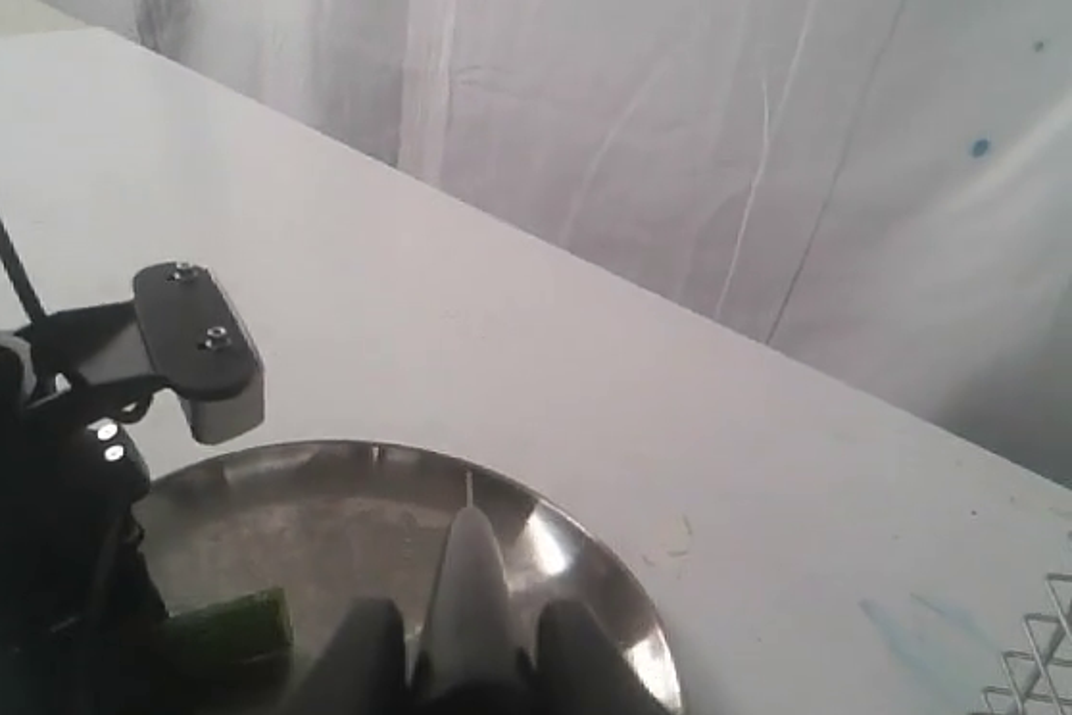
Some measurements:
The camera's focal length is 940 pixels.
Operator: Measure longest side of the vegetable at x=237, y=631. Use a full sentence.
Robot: The physical length of the vegetable at x=237, y=631 comes to roughly 4.4 cm.
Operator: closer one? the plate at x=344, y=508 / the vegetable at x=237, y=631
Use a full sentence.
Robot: Between the plate at x=344, y=508 and the vegetable at x=237, y=631, the one that comes first in depth is the vegetable.
